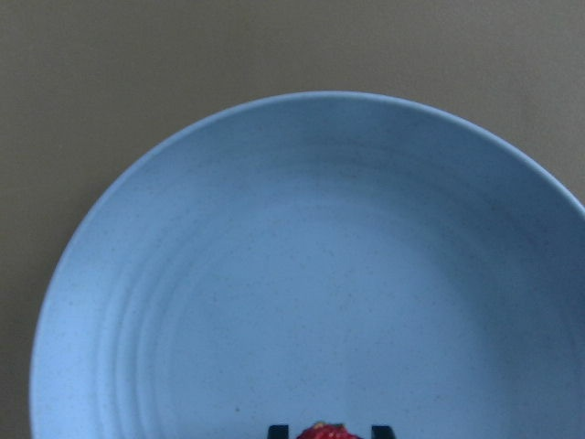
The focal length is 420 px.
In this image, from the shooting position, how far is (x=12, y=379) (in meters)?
0.201

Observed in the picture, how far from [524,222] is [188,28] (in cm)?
16.7

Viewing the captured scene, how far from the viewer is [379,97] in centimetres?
15.6

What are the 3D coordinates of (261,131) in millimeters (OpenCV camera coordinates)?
(-12, -34, 165)

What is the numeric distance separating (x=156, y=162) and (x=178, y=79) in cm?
5.4

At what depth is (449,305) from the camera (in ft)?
0.572

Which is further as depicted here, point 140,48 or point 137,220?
point 140,48

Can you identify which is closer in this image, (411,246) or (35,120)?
(411,246)

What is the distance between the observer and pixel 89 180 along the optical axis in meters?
0.198

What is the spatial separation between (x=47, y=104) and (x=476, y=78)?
19.6cm

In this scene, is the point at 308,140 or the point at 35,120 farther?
the point at 35,120

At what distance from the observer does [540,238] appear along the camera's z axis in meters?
0.163

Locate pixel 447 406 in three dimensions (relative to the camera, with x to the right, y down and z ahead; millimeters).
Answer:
(63, 77, 172)

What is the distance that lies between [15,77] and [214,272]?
139mm

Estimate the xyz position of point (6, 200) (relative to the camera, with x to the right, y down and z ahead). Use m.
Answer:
(-0.139, -0.008, 0.204)

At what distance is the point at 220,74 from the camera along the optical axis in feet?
0.627

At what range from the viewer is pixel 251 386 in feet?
0.601

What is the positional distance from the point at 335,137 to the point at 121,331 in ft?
0.393

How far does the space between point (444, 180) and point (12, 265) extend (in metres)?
0.203

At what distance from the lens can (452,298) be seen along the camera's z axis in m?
0.175

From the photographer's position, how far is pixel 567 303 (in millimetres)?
161
